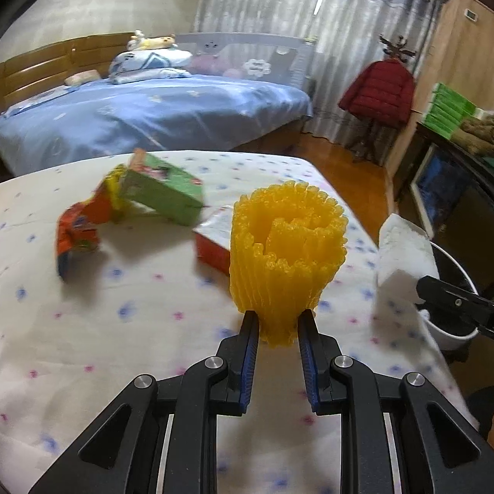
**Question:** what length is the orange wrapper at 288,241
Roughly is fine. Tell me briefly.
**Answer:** The span of the orange wrapper at 288,241 along its longest direction is 8 centimetres.

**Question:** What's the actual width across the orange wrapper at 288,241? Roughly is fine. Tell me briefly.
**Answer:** In reality, the orange wrapper at 288,241 is 5 centimetres wide.

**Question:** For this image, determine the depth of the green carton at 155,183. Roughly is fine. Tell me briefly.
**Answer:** The camera is separated from the green carton at 155,183 by 19 centimetres.

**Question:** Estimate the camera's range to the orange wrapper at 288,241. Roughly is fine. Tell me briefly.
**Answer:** The estimated depth of the orange wrapper at 288,241 from the camera is 10 centimetres.

